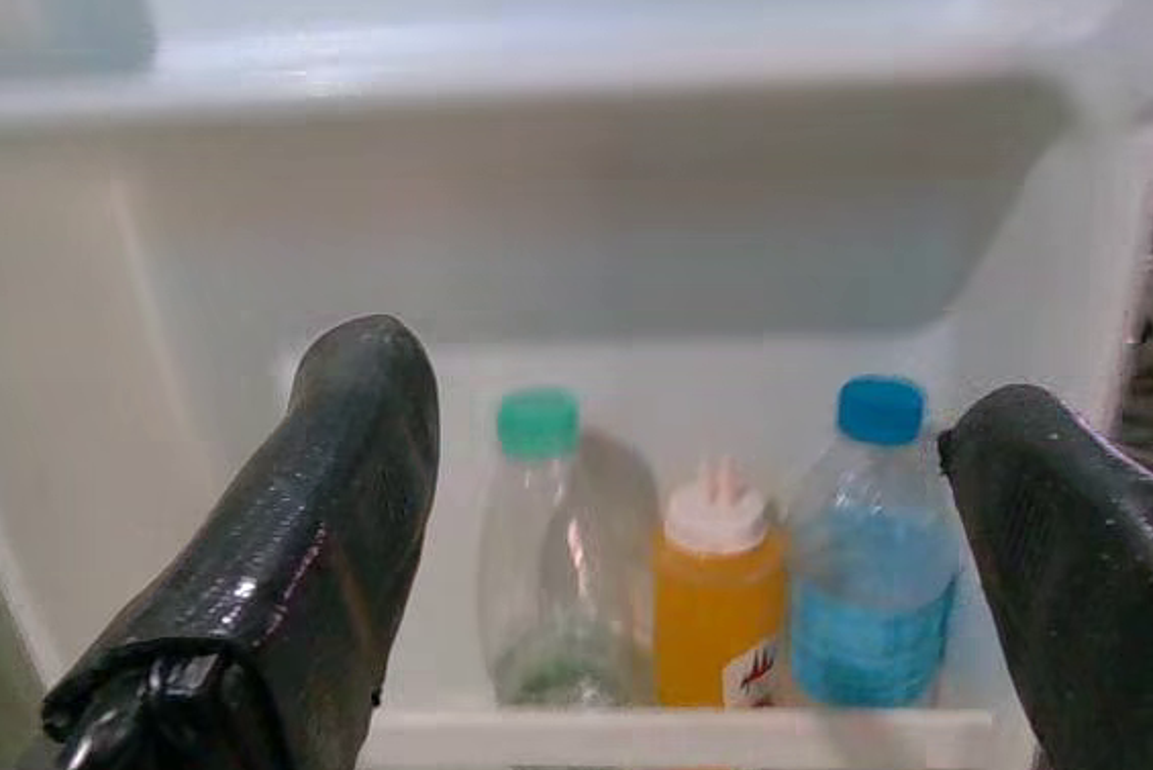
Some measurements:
> Suppose the teal cap @ (535, 417) and the yellow squeeze bottle @ (721, 583) switched positions. On which side of the teal cap @ (535, 417) would the yellow squeeze bottle @ (721, 583) then be, right or left?
A: left
B: right
A
> If only the right half of the picture were kept, would the blue cap @ (880, 409) be cropped out?
A: yes
B: no
B
> Moving the blue cap @ (880, 409) which way, left or right, would make it less off-centre in the picture?
A: left
B: right
A
> In a Cartesian frame with y pointing up over the image, would subtracting the y of the yellow squeeze bottle @ (721, 583) from the y of the teal cap @ (535, 417) give a positive or negative number?
A: positive
B: negative
A
